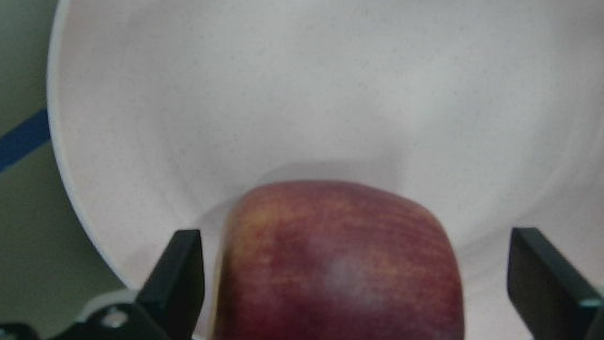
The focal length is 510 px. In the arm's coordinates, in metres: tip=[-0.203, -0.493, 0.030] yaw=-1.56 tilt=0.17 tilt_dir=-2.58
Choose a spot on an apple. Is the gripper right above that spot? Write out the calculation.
Apple: at (341, 290)
Where the gripper would land: (353, 245)
Offset right in the image ≈ -0.009 m
Offset up in the image ≈ 0.016 m (as if seen from straight overhead; perspective puts the point's pixel below the landing spot)
Image right, in the arm's axes = (cos(yaw), sin(yaw)) = (cos(-1.56), sin(-1.56)) = (0.011, -1.000)
Image up, in the arm's axes = (-sin(yaw), cos(yaw)) = (1.000, 0.011)
Move = offset right · image right + offset up · image up = -0.009 · (0.011, -1.000) + 0.016 · (1.000, 0.011) = (0.016, 0.009) m
Goal = tip + move = (-0.203, -0.493) + (0.016, 0.009) = (-0.187, -0.484) m
Distance to move = √(0.016² + 0.009²) = 0.018 m
Lined up (within 0.02 m)? 0.018 < 0.02, so yes
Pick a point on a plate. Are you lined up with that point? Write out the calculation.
Plate: at (430, 32)
Where the gripper would land: (353, 245)
Offset right in the image ≈ 0.028 m
Offset up in the image ≈ 0.062 m
Image right, in the arm's axes = (cos(yaw), sin(yaw)) = (cos(-1.56), sin(-1.56)) = (0.011, -1.000)
Image up, in the arm's axes = (-sin(yaw), cos(yaw)) = (1.000, 0.011)
Move = offset right · image right + offset up · image up = 0.028 · (0.011, -1.000) + 0.062 · (1.000, 0.011) = (0.062, -0.027) m
Goal = tip + move = (-0.203, -0.493) + (0.062, -0.027) = (-0.141, -0.520) m
Distance to move = √(0.062² + (-0.027)²) = 0.068 m
Lined up (within 0.02 m)? 0.068 ≥ 0.02, so no
